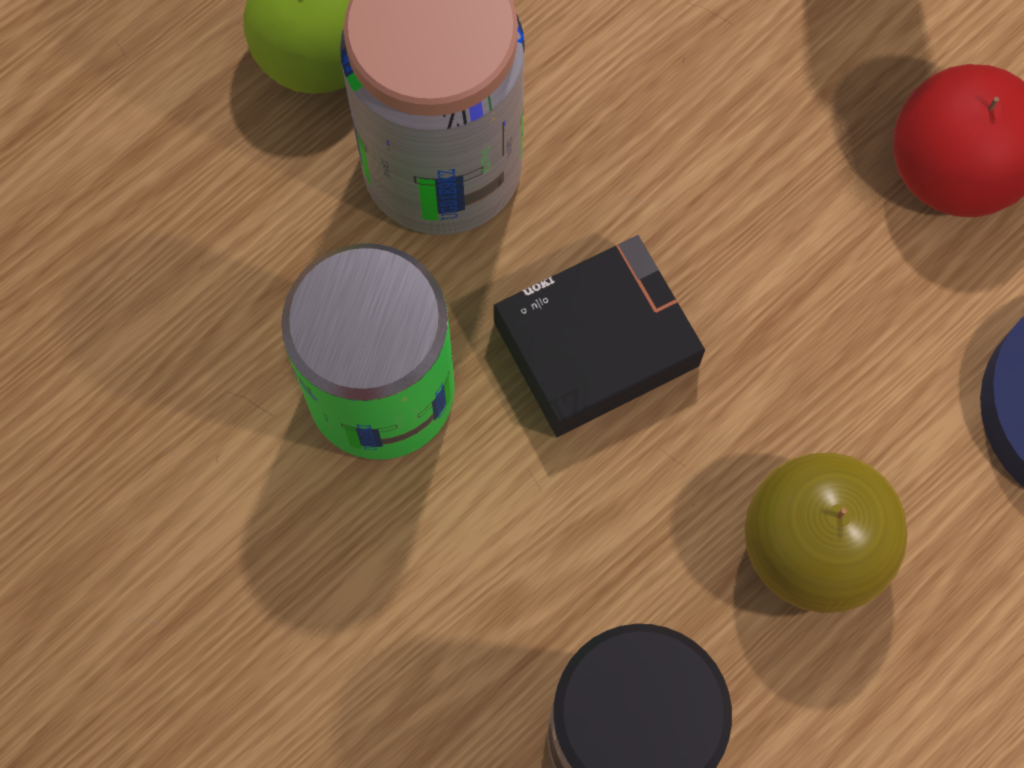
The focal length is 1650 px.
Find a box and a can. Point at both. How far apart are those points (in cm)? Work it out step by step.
Box: at (598, 335), depth ≈ 81.6 cm
Can: at (371, 349), depth ≈ 72.7 cm
Gap in the image plane ≈ 10.5 cm
Depth gap = 81.6 - 72.7 = 8.9 cm
Total distance = sqrt(gap in the image plane^2 + depth gap^2) = sqrt(10.5^2 + 8.9^2) = 13.8 cm
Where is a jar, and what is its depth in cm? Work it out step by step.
Location: (436, 107)
Edge pixels: (352, 117), (522, 117)
Size in pixels = 522 - 352 = 170 px
Physical size ≈ 8.0 cm
Depth = focal length * physical size / size in pixels = 1650 * 8.0 / 170 = 77.6 cm
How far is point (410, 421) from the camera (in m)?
0.774
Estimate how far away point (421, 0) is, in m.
0.738
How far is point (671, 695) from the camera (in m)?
0.683
